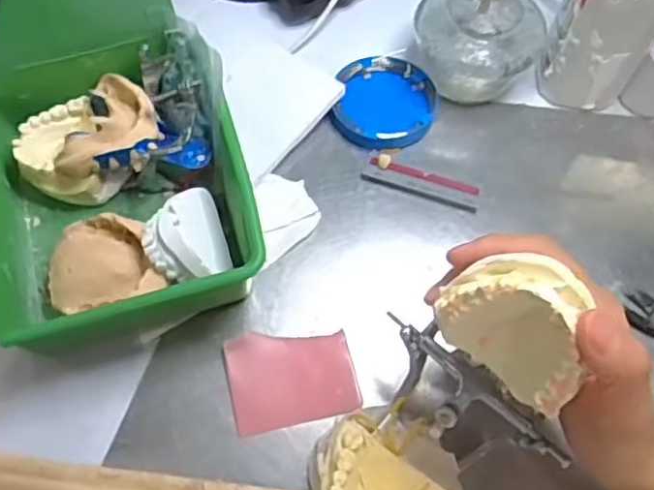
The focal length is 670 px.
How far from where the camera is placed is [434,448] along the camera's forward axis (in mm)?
374

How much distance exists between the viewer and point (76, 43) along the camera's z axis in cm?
41.8

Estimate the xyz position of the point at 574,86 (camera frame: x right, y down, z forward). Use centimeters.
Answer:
(17.8, -11.4, 47.4)

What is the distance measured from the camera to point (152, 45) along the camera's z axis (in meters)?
0.427

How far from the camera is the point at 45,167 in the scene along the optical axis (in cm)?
41.6

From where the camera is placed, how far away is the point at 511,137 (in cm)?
48.4

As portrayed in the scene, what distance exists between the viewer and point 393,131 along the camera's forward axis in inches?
19.11

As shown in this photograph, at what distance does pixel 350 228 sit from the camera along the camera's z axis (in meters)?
0.448

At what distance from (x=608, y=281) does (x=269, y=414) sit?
0.774ft

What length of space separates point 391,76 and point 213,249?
19.6 centimetres

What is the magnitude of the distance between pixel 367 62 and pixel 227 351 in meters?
0.242

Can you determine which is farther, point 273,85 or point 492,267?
point 273,85

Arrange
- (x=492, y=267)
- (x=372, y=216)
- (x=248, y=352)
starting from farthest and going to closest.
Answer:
(x=372, y=216)
(x=248, y=352)
(x=492, y=267)

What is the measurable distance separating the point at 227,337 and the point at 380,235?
120mm

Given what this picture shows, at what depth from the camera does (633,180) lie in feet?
1.531

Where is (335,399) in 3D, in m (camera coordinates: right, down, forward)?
(0.005, 0.090, 0.396)

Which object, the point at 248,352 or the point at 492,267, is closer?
the point at 492,267

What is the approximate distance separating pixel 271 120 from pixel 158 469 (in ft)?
0.787

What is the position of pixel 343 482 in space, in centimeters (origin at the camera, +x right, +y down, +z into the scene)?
(0.8, 12.1, 34.6)

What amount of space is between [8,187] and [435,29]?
0.308 meters

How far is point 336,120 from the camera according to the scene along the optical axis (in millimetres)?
477

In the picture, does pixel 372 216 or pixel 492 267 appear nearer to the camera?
pixel 492 267

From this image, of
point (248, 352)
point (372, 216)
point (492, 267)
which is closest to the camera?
point (492, 267)
